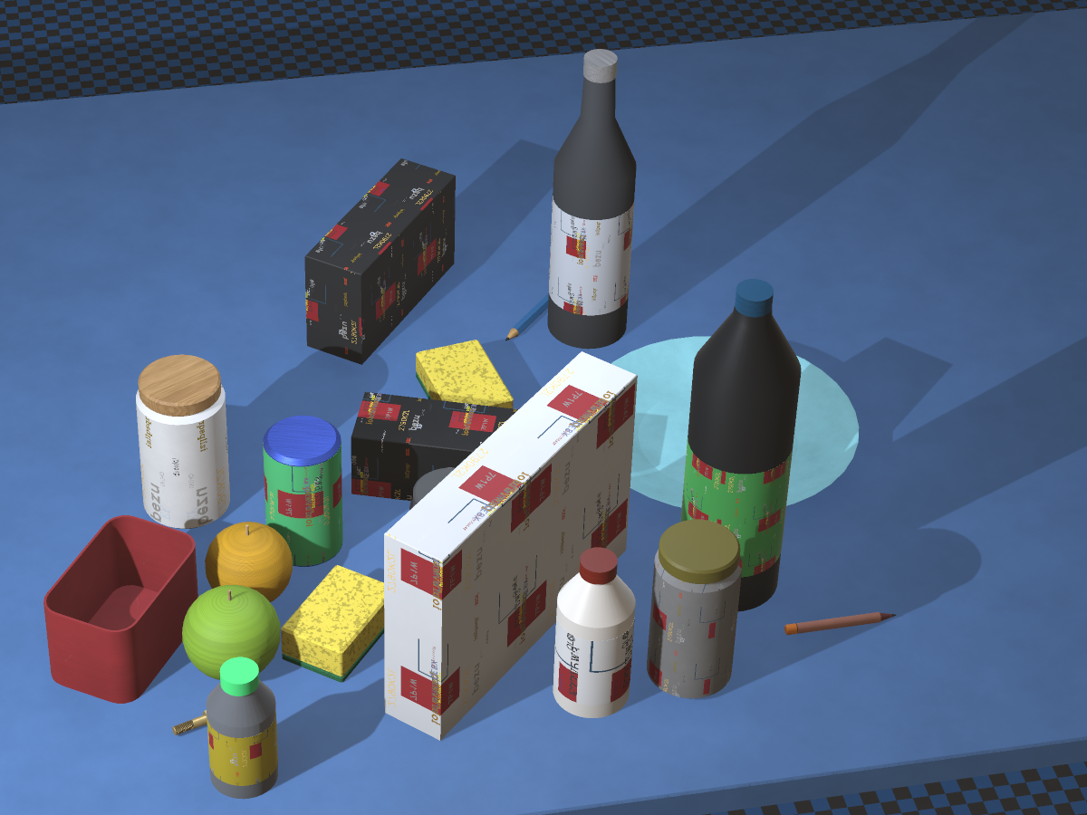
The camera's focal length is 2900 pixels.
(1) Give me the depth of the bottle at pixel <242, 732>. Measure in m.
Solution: The camera is separated from the bottle at pixel <242, 732> by 2.24 m.
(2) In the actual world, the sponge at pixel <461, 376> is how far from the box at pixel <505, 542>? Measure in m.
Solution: The straight-line distance between the sponge at pixel <461, 376> and the box at pixel <505, 542> is 0.39 m.
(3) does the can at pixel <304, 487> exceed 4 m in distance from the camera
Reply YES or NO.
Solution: NO.
